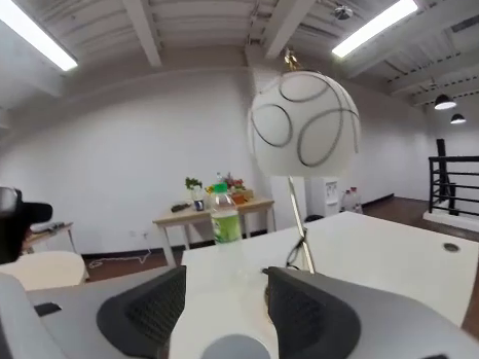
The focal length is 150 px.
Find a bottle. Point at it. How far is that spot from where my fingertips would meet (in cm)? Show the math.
Where the fingertips would meet: pixel (220, 261), depth ≈ 10.7 cm
Bottle: pixel (225, 221), depth ≈ 32.2 cm
Ahead = object depth − fingertip depth = 32.2 − 10.7 = 21.5 cm
Right of the fingertips ≈ -0.2 cm
Down from the fingertips ≈ 1.6 cm
Distance = √(ahead² + right² + down²) = √(21.5² + (-0.2)² + 1.6²) = 21.6 cm
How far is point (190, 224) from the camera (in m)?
2.189
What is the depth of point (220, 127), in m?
2.173
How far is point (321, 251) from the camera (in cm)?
43.8
